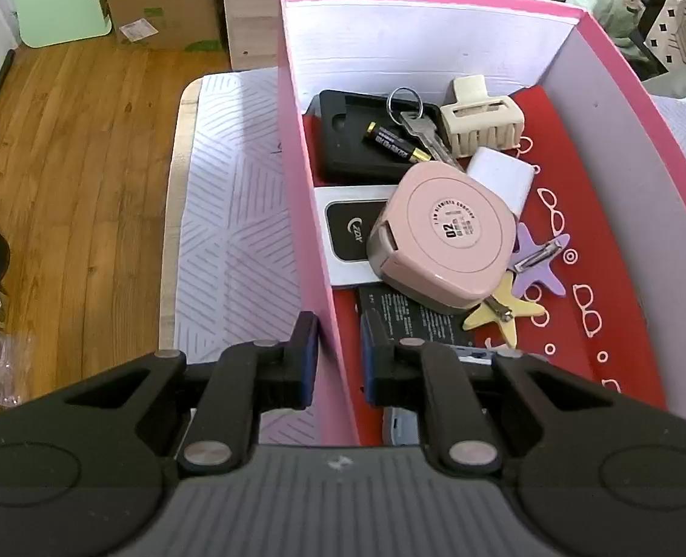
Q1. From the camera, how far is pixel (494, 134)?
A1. 27.2 centimetres

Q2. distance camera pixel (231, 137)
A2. 27.8 centimetres

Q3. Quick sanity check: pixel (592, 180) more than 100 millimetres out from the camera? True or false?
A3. True

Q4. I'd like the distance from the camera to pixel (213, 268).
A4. 24.6 centimetres

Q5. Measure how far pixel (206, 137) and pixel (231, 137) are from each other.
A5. 1.7 centimetres

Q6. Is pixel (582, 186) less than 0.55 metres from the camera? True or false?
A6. True

